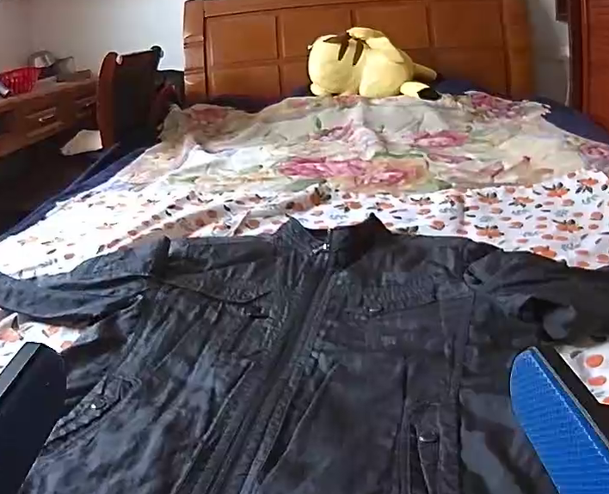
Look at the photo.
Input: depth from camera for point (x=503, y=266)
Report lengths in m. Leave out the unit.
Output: 0.61
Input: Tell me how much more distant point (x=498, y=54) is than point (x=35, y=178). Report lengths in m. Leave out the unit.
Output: 0.25
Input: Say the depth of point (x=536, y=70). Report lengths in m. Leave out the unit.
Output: 1.96
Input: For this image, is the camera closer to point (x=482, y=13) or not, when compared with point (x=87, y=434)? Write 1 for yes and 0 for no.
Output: 0
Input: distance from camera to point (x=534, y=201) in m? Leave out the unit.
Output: 0.90
